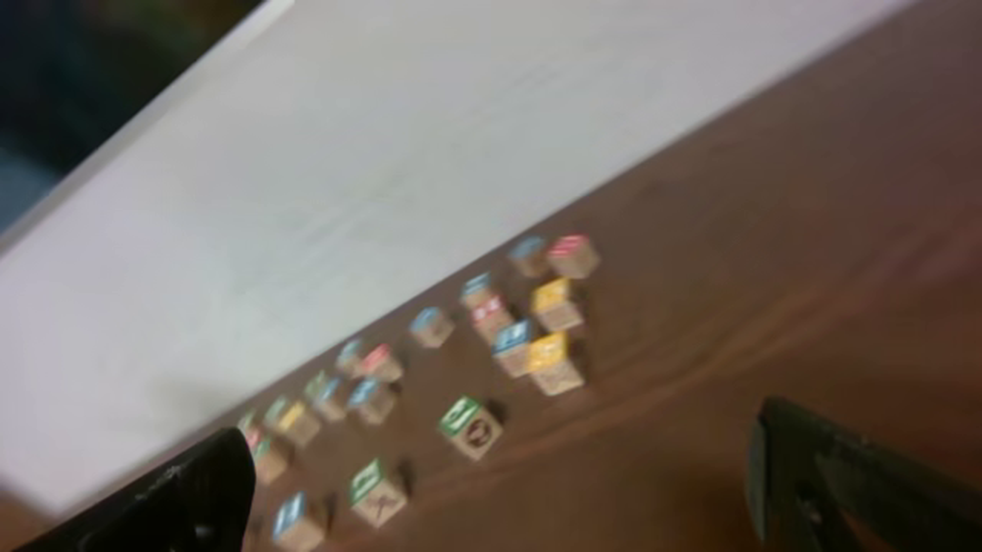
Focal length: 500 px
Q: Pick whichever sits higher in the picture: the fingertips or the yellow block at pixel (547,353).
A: In the picture, the yellow block at pixel (547,353) appears higher than the fingertips.
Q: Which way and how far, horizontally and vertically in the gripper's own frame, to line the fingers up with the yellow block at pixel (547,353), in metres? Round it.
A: It's 0.04 m to the right and 0.13 m down.
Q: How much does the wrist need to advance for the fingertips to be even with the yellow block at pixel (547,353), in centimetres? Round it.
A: It's 23 cm.
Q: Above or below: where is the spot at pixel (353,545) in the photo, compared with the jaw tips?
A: In the photo, the spot at pixel (353,545) is below the jaw tips.
